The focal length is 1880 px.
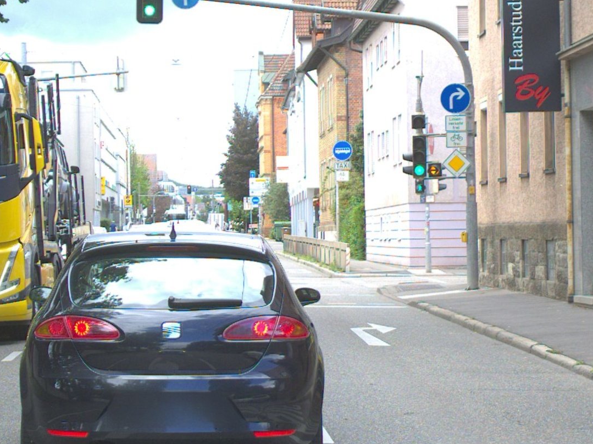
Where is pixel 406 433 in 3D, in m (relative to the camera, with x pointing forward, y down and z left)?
(13.94, 1.56, -0.81)

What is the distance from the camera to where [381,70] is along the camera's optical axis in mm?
64494

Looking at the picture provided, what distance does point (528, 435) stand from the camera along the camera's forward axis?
13.9 meters

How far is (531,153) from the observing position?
34.7m

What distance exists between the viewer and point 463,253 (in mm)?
52201

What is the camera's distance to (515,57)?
36261 millimetres

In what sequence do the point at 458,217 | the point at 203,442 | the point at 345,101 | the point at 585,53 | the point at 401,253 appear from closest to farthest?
the point at 203,442, the point at 585,53, the point at 458,217, the point at 401,253, the point at 345,101

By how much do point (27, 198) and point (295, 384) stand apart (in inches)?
562

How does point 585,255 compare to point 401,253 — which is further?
point 401,253

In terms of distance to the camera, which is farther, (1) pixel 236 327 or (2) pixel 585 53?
(2) pixel 585 53

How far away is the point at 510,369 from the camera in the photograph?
2010cm

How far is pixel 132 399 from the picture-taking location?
32.4 feet

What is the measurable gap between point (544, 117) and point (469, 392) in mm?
16949

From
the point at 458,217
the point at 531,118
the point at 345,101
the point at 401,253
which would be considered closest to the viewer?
the point at 531,118

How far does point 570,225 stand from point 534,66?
2900mm

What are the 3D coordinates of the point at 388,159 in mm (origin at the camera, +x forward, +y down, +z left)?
(62630, -2056, -3061)

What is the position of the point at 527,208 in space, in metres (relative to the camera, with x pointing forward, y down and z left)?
(35.06, -0.25, -4.27)

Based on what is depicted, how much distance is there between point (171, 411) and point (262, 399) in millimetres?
490

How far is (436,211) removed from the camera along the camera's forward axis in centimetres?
5216

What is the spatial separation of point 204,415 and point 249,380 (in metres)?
0.31

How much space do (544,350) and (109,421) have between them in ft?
41.7

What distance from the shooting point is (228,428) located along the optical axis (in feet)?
32.7

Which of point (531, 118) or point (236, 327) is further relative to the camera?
point (531, 118)
